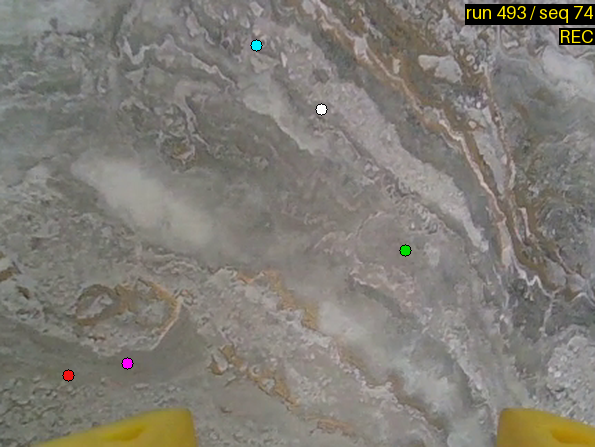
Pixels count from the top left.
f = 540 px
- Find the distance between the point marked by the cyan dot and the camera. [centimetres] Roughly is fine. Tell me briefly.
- 14 centimetres from the camera.
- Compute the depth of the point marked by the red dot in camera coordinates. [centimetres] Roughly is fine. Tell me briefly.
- Roughly 12 centimetres from the viewpoint.
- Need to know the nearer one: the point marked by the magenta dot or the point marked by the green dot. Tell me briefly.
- The point marked by the magenta dot.
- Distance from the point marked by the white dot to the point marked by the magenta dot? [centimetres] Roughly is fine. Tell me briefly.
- Around 8 centimetres.
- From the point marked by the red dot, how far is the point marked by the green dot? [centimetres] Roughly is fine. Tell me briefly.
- About 9 centimetres apart.
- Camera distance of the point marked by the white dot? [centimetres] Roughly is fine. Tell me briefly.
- 15 centimetres, roughly.
